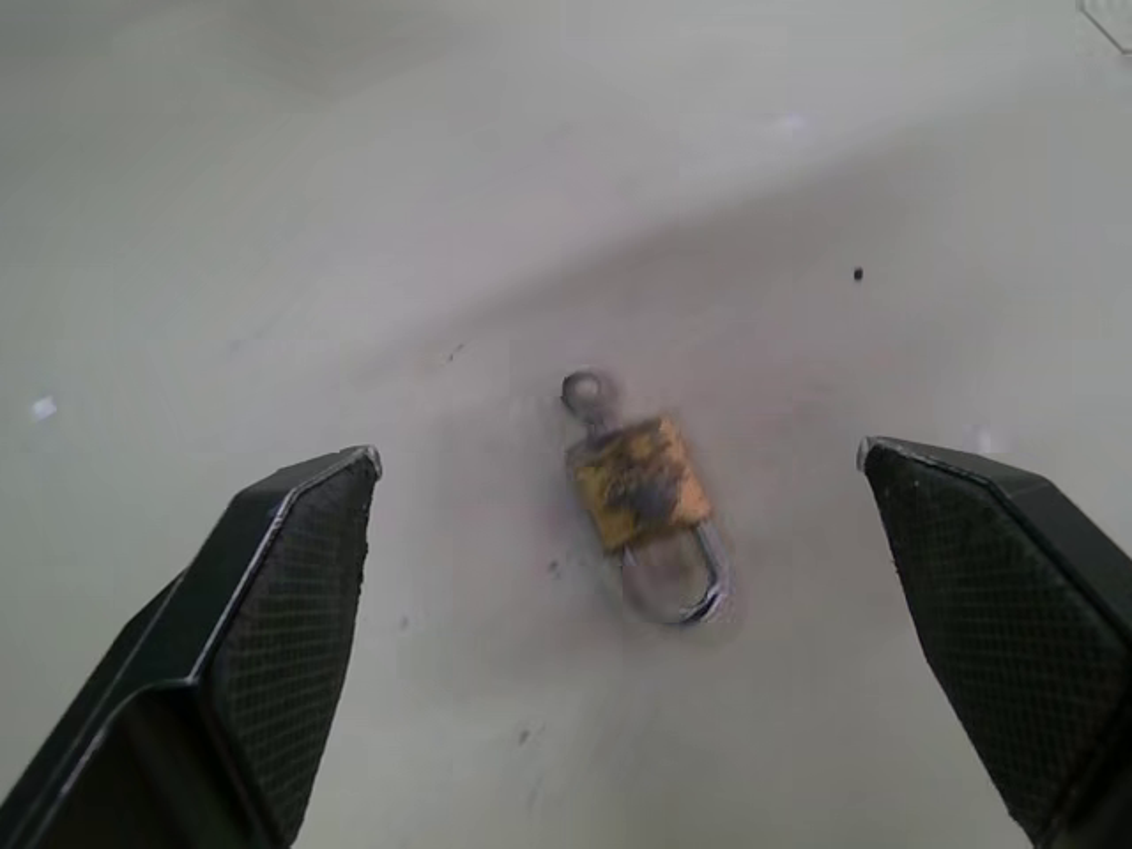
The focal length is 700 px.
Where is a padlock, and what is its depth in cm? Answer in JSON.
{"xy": [642, 496], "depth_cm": 12.3}
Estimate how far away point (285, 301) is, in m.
0.15
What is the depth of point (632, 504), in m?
0.12
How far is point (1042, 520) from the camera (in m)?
0.07
